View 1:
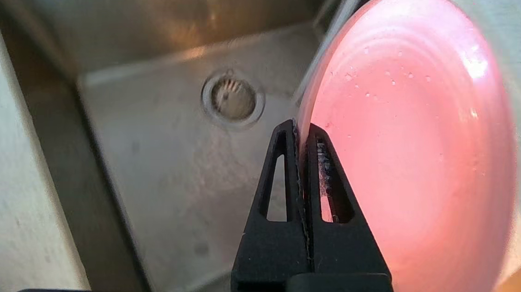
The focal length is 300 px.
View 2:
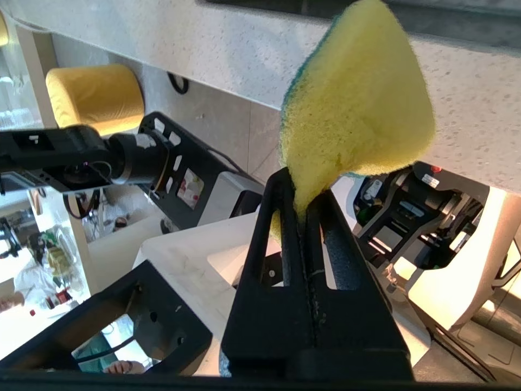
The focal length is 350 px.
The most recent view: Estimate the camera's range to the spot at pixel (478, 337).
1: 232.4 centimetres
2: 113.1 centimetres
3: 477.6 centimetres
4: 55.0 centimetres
2
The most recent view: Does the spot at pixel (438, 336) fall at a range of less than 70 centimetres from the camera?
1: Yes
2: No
1
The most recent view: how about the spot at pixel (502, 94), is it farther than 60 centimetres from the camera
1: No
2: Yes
1
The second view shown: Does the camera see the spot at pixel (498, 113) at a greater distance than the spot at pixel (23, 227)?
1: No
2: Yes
1
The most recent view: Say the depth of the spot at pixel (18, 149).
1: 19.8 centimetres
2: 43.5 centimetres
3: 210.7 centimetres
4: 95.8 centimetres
2
